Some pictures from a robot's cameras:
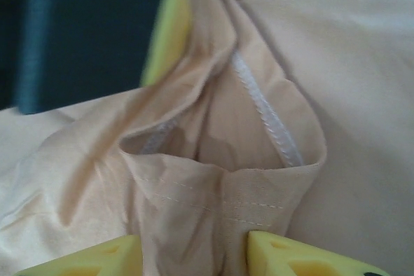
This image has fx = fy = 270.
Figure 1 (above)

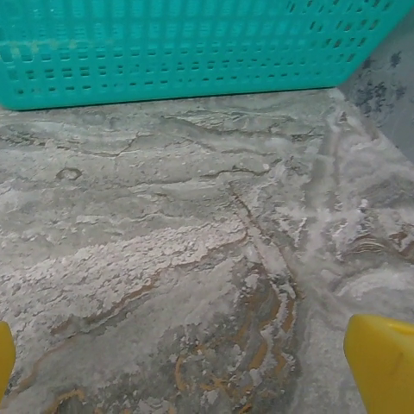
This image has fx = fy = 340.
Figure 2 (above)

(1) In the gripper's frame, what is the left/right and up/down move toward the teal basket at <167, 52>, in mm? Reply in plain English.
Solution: To line the gripper up with the teal basket at <167, 52>, it should move 6 mm to the left and 70 mm up.
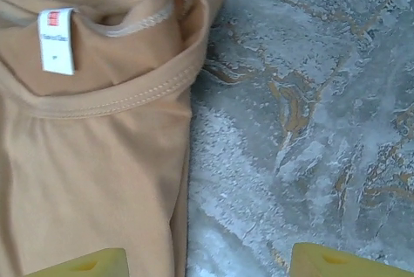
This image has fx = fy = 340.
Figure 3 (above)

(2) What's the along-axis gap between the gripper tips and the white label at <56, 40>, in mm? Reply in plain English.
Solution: Counting only the direction the gripper points, the white label at <56, 40> is ahead of the jaw tips by 118 mm.
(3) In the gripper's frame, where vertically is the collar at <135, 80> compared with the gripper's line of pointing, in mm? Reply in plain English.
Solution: The up/down move of the end effector in its own frame that lines it up with the collar at <135, 80> is 25 mm up.
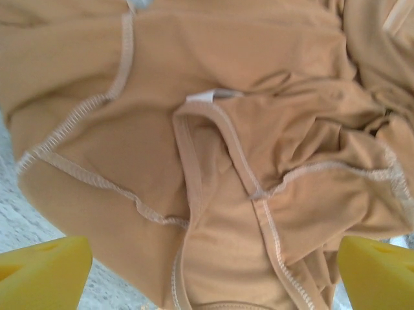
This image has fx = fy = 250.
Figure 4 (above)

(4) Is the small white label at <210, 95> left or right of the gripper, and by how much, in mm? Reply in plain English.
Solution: The lateral offset of the small white label at <210, 95> from the gripper fingertips is 3 mm to the left.
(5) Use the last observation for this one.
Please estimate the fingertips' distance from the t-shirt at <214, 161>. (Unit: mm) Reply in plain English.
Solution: From the end effector fingertips to the t-shirt at <214, 161> it is 114 mm.
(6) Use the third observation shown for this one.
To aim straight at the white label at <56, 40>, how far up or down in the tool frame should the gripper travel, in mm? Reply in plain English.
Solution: Aligning the fingers with the white label at <56, 40>, as seen in the wrist camera, takes a vertical move of 39 mm up.
